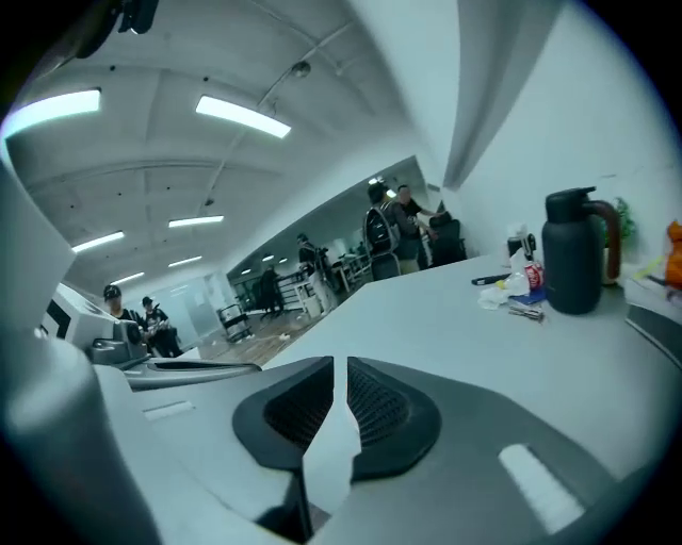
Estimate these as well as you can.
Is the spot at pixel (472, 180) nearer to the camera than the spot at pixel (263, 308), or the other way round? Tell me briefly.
The spot at pixel (472, 180) is nearer the lens.
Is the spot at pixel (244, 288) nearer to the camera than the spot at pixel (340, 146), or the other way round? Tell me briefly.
The spot at pixel (340, 146) is nearer the lens.
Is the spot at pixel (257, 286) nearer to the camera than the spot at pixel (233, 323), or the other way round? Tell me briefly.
The spot at pixel (233, 323) is nearer the lens.
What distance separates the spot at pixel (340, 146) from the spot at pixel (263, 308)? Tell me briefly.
Estimated: 4.31 m.
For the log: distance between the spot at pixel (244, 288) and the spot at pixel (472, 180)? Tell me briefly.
About 5.53 m, straight-line.
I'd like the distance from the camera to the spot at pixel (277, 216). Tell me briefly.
Approximately 3.62 m.
